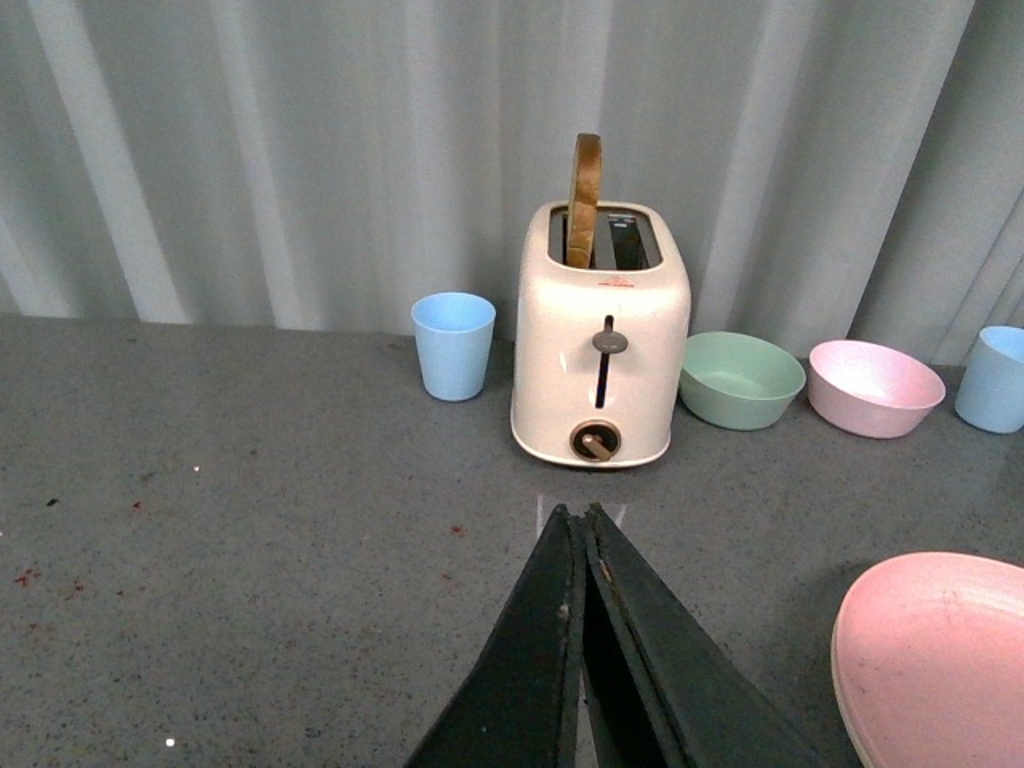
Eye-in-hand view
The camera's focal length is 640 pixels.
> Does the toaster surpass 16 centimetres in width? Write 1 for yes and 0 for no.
0
